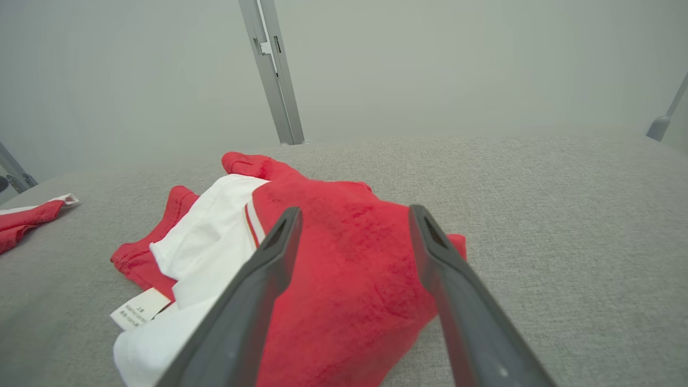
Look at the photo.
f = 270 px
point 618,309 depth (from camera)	0.164 m.
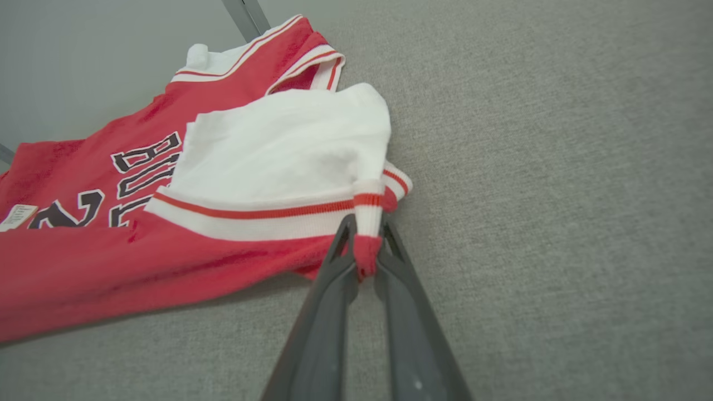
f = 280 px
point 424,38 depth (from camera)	0.206 m.
